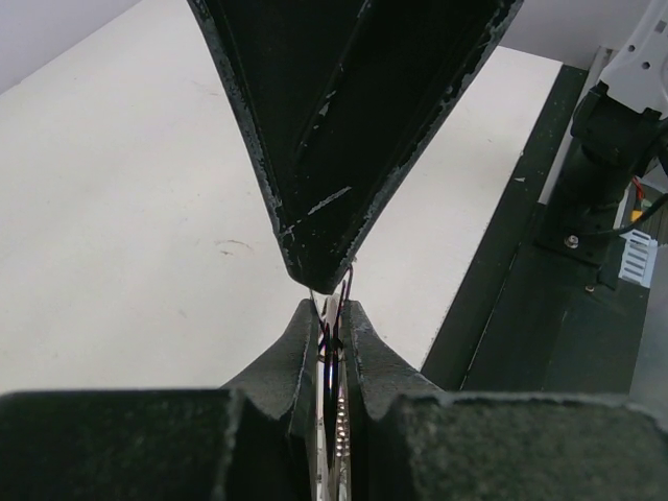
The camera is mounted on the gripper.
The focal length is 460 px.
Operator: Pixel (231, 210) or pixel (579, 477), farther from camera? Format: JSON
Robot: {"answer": "pixel (231, 210)"}
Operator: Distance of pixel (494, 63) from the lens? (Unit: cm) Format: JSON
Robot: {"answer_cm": 64.7}
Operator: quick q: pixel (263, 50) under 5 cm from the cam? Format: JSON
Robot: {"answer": false}
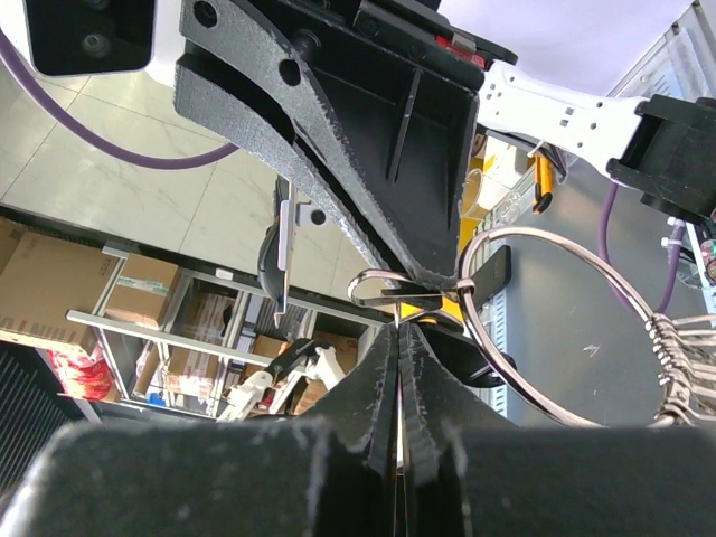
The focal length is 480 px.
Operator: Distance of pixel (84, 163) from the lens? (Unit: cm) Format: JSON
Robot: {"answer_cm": 253.0}
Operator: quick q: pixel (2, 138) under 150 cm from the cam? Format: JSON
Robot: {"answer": false}
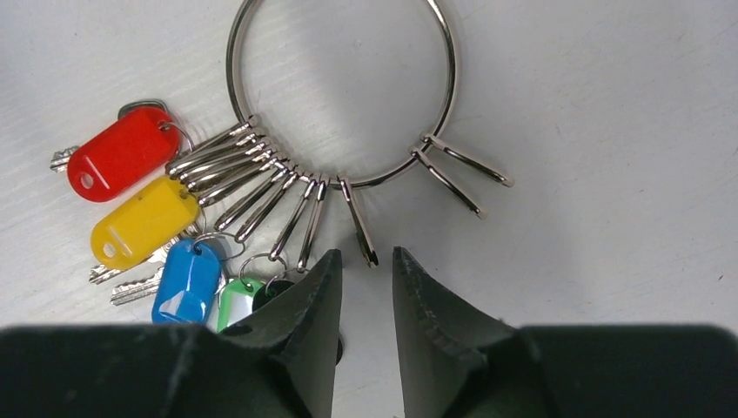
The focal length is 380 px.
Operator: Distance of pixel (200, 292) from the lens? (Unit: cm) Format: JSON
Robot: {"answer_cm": 15.1}
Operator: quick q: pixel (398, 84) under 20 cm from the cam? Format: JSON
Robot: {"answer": true}
